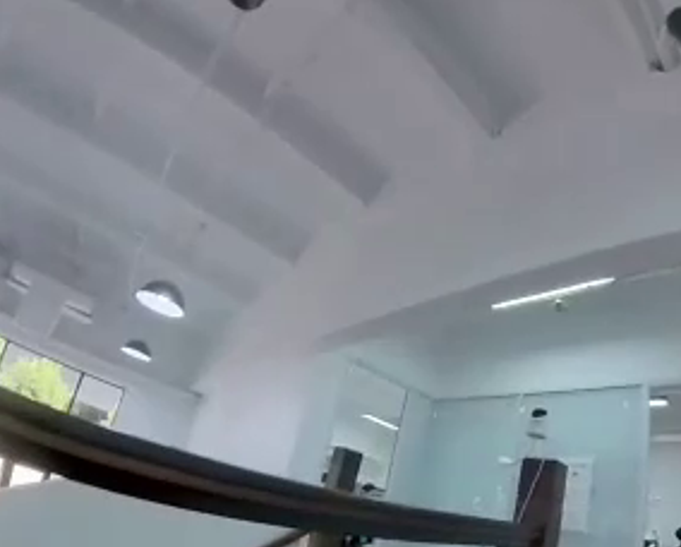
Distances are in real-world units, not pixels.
### Give an estimate of the distance between point (665,106) and point (315,75).
2.52m

### Can you measure point (605,212) to point (382,255)?
1.78m

### what depth is point (382,255) at
3.00m

### From the camera, how far is point (543,188)?
1.90m

### Estimate how far from the lens point (207,289) is.
6.07m

### Please determine whether point (315,75) is closer to the camera than point (358,375).
yes

